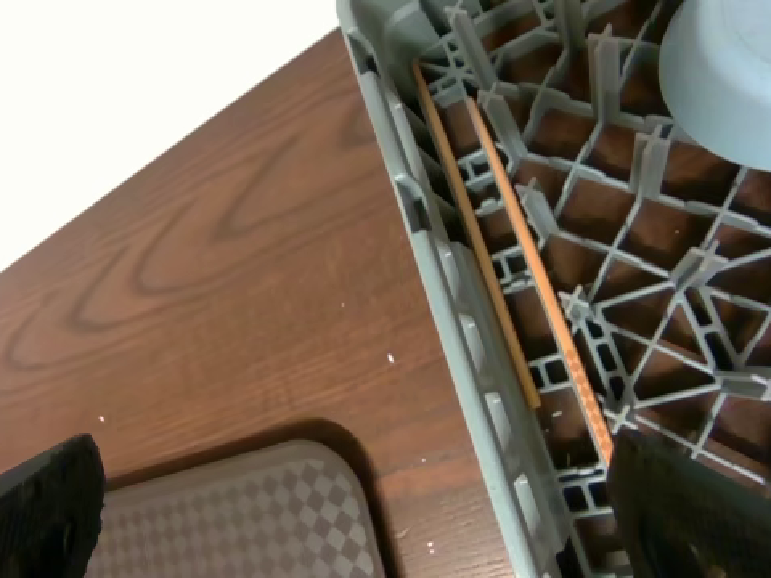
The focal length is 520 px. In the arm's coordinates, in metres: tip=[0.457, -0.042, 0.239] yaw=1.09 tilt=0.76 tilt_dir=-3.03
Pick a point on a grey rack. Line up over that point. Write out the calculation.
Grey rack: at (471, 39)
Where the gripper would land: (527, 414)
Gap right in the picture: about -0.013 m
Gap up in the picture: about 0.202 m
Picture right, in the arm's axes = (cos(yaw), sin(yaw)) = (cos(1.09), sin(1.09)) = (0.462, 0.887)
Picture up, in the arm's axes = (-sin(yaw), cos(yaw)) = (-0.887, 0.462)
Move = gap right * picture right + gap up * picture up = -0.013 * (0.462, 0.887) + 0.202 * (-0.887, 0.462) = (-0.185, 0.082) m
New position = tip + move = (0.457, -0.042) + (-0.185, 0.082) = (0.272, 0.040) m
Distance to move = sqrt((-0.185)^2 + 0.082^2) = 0.202 m
Lined up before moving (within 0.02 m)? 0.202 >= 0.02, so no
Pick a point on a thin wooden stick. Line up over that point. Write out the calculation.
Thin wooden stick: at (521, 368)
Where the gripper would land: (527, 414)
Gap right in the picture: about -0.006 m
Gap up in the picture: about 0.025 m
Picture right, in the arm's axes = (cos(yaw), sin(yaw)) = (cos(1.09), sin(1.09)) = (0.462, 0.887)
Picture up, in the arm's axes = (-sin(yaw), cos(yaw)) = (-0.887, 0.462)
Move = gap right * picture right + gap up * picture up = -0.006 * (0.462, 0.887) + 0.025 * (-0.887, 0.462) = (-0.025, 0.006) m
New position = tip + move = (0.457, -0.042) + (-0.025, 0.006) = (0.432, -0.036) m
Distance to move = sqrt((-0.025)^2 + 0.006^2) = 0.026 m
Lined up before moving (within 0.02 m)? 0.026 >= 0.02, so no
